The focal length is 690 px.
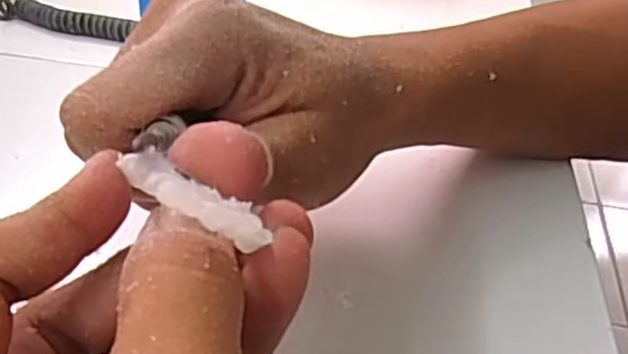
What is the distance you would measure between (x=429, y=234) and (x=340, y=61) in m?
0.112

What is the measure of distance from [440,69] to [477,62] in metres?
0.020

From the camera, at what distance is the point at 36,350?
0.154 meters

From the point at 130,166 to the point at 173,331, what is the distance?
5.9 centimetres

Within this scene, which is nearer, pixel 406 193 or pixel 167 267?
pixel 167 267

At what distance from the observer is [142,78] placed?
186mm

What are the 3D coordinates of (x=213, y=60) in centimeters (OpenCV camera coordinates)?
(-2.9, -3.4, 19.7)

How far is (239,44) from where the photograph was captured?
0.201 m

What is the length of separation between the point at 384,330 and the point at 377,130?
0.236 feet

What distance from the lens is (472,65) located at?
282 mm

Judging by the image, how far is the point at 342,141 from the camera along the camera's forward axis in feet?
0.729

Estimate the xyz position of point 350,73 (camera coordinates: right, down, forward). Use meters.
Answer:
(0.011, -0.034, 0.227)

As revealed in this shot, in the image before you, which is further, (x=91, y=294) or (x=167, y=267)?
(x=91, y=294)

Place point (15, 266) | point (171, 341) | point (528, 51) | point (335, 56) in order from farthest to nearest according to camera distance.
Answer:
point (528, 51) > point (335, 56) > point (15, 266) > point (171, 341)

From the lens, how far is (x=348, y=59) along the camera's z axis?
0.764 feet

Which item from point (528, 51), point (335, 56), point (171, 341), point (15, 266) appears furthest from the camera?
point (528, 51)

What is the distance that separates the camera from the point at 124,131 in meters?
0.185

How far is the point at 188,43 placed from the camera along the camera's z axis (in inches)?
7.62

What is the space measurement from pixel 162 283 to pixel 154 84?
3.06 inches

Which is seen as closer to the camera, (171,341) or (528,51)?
(171,341)

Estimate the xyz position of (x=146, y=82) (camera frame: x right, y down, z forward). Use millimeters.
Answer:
(-47, -26, 186)

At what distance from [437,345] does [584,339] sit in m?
0.053

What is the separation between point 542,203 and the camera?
33.9 centimetres
